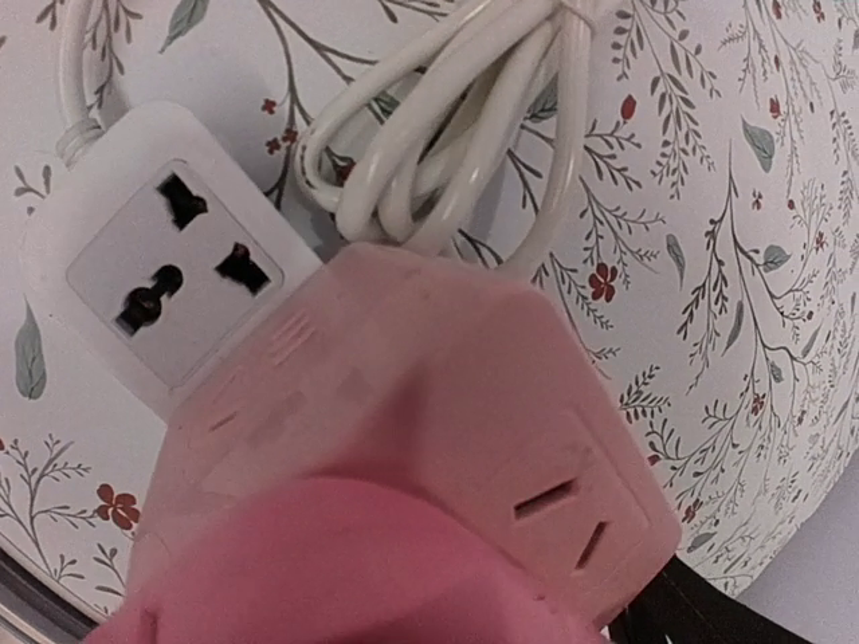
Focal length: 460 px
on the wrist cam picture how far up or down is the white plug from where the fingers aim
up 6.6 cm
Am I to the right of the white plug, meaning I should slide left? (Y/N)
Y
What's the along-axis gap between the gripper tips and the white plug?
about 1.3 cm
